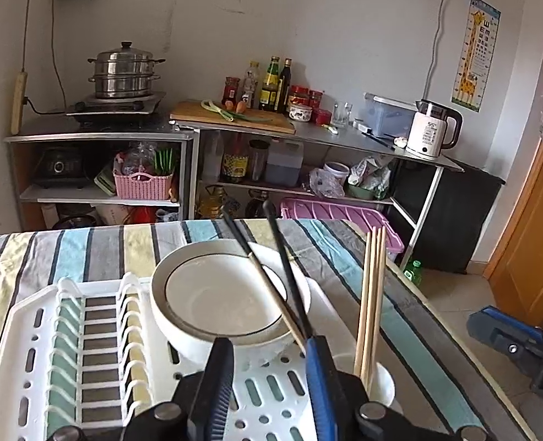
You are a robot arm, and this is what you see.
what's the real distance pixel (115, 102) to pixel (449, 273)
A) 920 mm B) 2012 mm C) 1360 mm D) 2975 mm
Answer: B) 2012 mm
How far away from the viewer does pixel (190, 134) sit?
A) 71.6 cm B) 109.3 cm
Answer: B) 109.3 cm
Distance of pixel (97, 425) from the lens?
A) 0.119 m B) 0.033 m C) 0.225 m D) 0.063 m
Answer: C) 0.225 m
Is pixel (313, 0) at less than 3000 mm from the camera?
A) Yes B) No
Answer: A) Yes
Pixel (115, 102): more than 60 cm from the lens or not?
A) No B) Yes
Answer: B) Yes
